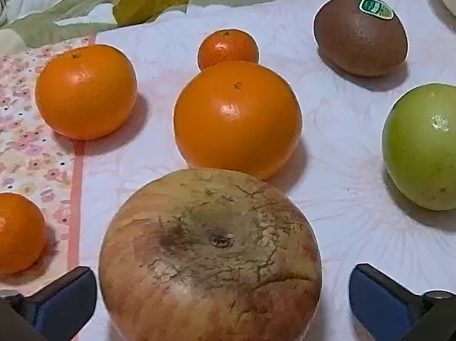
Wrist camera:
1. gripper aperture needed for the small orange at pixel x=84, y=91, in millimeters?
56 millimeters wide.
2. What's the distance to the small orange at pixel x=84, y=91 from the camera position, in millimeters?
It's about 220 millimeters away.
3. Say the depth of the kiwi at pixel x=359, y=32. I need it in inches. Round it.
Its depth is about 9 inches.
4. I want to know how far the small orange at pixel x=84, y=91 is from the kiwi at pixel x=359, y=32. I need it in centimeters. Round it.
Close to 15 centimeters.
